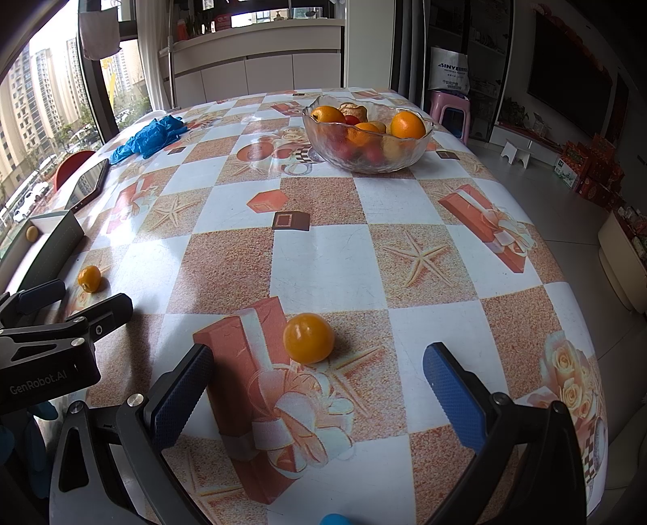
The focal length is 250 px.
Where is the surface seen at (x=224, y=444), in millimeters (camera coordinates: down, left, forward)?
(75, 42, 86)

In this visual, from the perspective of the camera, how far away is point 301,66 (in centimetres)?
107.9

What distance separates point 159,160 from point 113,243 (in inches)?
6.40

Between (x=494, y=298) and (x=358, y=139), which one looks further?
(x=358, y=139)

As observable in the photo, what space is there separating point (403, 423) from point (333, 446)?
0.107 ft

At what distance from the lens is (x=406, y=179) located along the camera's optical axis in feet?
0.683

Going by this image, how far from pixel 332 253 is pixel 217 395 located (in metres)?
0.104

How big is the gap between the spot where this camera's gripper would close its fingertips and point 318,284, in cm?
3.3

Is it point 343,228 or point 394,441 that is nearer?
point 394,441

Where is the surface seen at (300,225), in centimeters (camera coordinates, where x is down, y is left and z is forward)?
(-3.5, 1.2, 16.7)

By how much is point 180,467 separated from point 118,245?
0.181 meters

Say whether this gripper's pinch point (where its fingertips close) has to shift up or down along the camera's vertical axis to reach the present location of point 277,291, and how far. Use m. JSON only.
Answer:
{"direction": "up", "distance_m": 0.028}

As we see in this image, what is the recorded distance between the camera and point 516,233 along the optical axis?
15.7 cm

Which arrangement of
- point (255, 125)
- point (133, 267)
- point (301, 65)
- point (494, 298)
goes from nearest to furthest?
1. point (494, 298)
2. point (133, 267)
3. point (255, 125)
4. point (301, 65)

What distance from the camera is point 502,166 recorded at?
1.461m

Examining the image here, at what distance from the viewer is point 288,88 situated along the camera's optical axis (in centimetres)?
119.6

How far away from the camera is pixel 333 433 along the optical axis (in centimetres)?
9.1

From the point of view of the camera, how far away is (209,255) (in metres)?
0.152

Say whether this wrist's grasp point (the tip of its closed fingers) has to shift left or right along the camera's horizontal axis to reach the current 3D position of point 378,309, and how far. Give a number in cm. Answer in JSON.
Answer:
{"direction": "right", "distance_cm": 3.1}

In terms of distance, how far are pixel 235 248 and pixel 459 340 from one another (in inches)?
5.73

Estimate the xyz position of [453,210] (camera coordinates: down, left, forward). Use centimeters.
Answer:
(-5.4, -11.2, 17.9)

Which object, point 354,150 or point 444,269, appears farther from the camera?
point 354,150

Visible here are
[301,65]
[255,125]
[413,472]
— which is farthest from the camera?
[301,65]

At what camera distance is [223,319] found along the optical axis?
0.125m

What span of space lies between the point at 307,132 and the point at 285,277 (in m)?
0.147

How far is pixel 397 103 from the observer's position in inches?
14.67

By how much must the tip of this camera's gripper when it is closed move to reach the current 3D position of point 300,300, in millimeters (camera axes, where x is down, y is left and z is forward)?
(-24, 10, 3)
